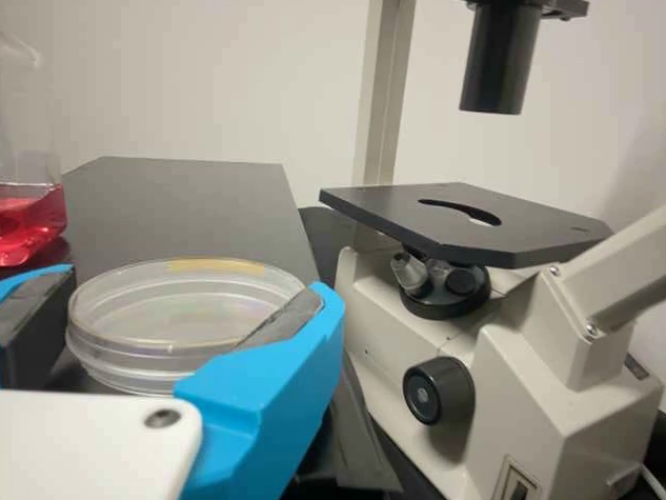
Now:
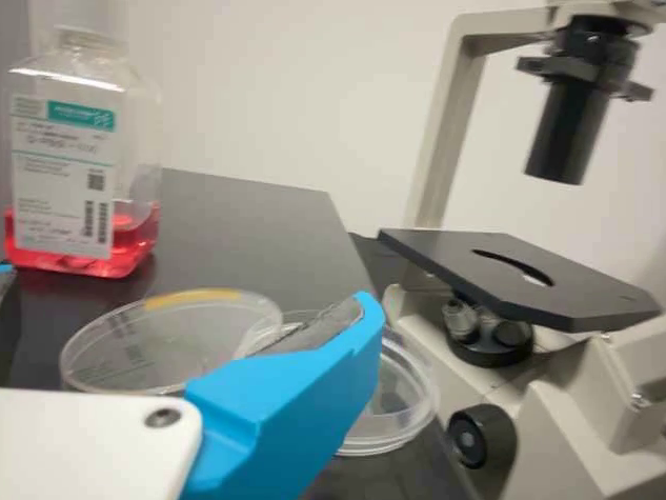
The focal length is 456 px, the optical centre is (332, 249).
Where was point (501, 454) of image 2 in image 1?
[457, 406]
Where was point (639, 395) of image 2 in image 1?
[590, 326]
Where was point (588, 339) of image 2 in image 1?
[536, 275]
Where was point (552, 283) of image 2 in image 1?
[499, 223]
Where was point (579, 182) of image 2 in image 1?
[516, 111]
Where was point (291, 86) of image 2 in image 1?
[239, 60]
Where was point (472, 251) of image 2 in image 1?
[419, 201]
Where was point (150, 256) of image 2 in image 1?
[60, 242]
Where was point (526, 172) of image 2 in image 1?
[462, 107]
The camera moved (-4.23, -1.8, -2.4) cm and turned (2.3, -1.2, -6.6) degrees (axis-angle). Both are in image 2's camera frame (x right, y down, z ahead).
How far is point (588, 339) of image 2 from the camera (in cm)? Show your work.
Match in image 1: (536, 275)
Lens distortion: small
With the camera's turn undone = (536, 275) rotated by (-2.3, 1.2, 6.6) degrees = (543, 318)
Parallax in x = 543 − 588 = -45 px
Pixels from centre = 543 − 332 = 211 px
Depth = (focal length × move right − pixels from centre × move ahead) / parallax = (456 × (-4.23) − 211 × (-2.4)) / (-45) = (-1928.88 − (-506.4)) / (-45) = -1422.48 / (-45) = 31.6 cm
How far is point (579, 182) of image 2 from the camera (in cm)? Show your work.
Match in image 1: (516, 111)
Lens distortion: small
With the camera's turn undone = (516, 111) rotated by (-2.3, 1.2, 6.6) degrees = (539, 152)
Parallax in x = 539 − 579 = -40 px
Pixels from centre = 539 − 332 = 207 px
Depth = (focal length × move right − pixels from centre × move ahead) / parallax = (456 × (-4.23) − 207 × (-2.4)) / (-40) = (-1928.88 − (-496.8)) / (-40) = -1432.08 / (-40) = 35.8 cm
